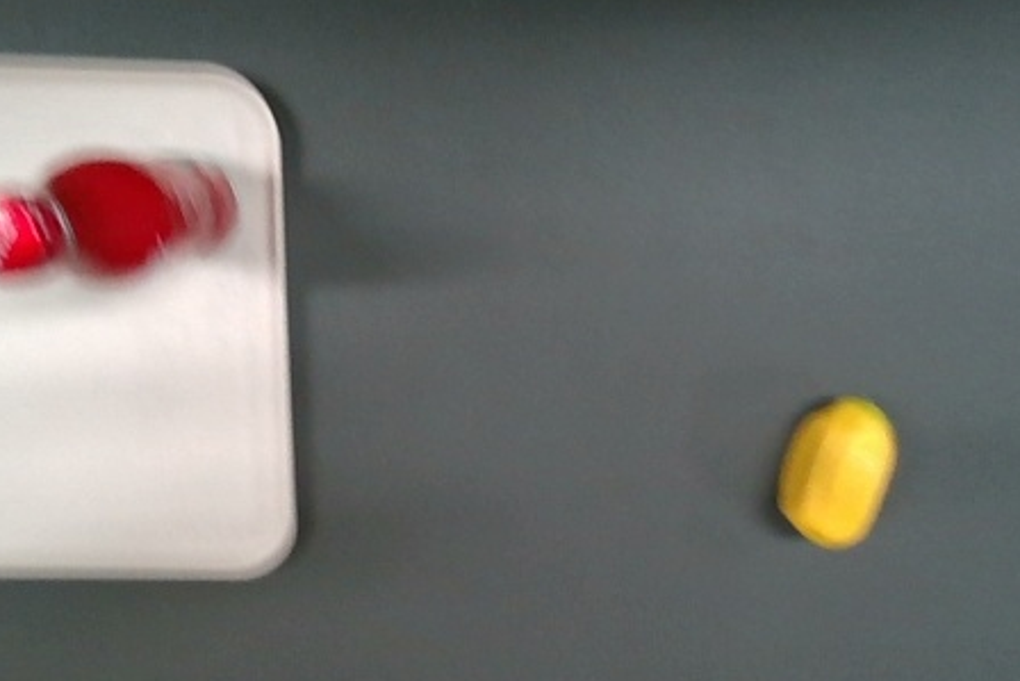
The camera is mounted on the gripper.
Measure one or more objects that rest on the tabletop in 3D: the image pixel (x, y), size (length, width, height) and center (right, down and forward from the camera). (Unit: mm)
yellow capsule: [838, 465]; [78, 47, 45]; [176, 68, 476] mm

